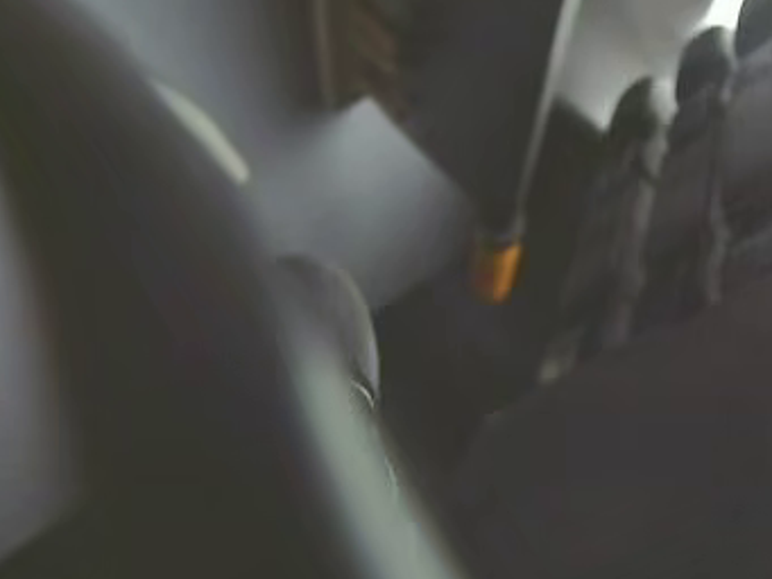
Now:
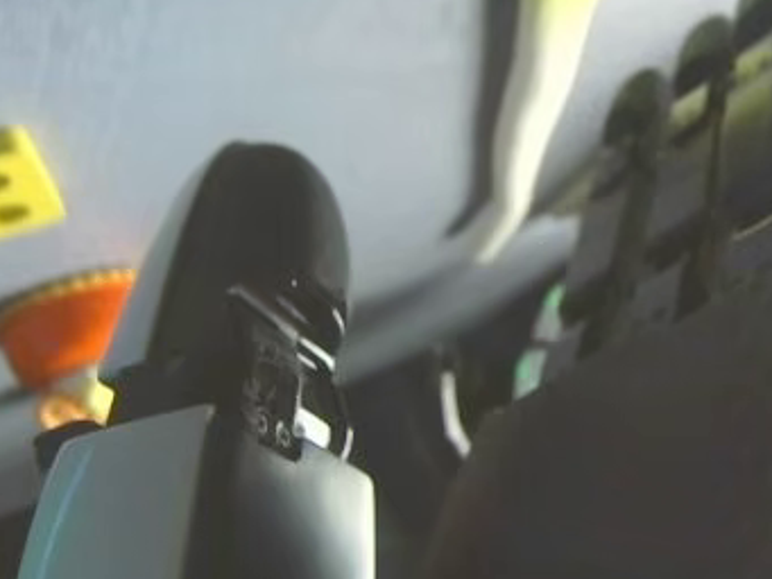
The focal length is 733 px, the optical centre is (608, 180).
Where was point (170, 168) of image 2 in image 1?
out of view
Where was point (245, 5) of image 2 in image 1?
out of view
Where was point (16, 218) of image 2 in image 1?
out of view
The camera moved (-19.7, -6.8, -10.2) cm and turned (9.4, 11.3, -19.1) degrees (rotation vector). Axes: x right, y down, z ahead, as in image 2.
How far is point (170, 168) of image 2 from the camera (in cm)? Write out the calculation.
In image 1: out of view, so can't triangulate
Depth ≈ 22.6 cm
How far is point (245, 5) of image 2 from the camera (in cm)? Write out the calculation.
In image 1: out of view, so can't triangulate
Depth ≈ 17.4 cm
